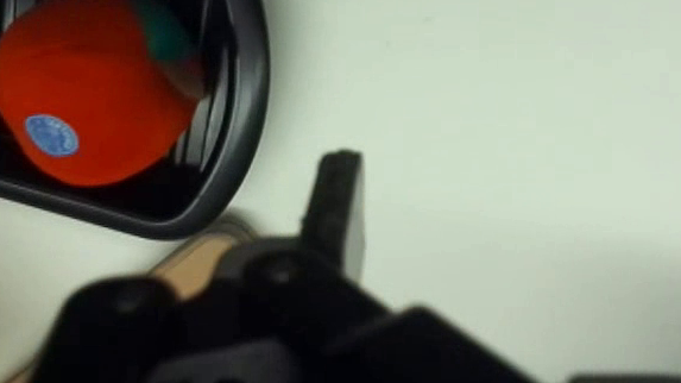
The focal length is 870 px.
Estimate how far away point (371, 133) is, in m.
0.395
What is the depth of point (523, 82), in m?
0.378
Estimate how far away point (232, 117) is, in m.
0.370
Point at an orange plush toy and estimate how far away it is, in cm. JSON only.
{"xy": [96, 64], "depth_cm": 31.9}
